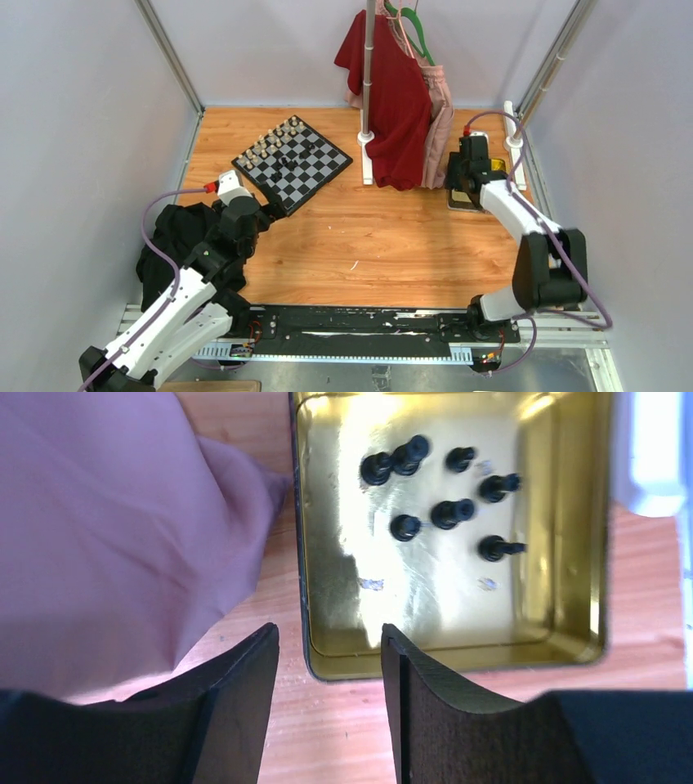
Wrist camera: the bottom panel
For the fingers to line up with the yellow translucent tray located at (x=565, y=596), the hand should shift 0.150 metres to the right.
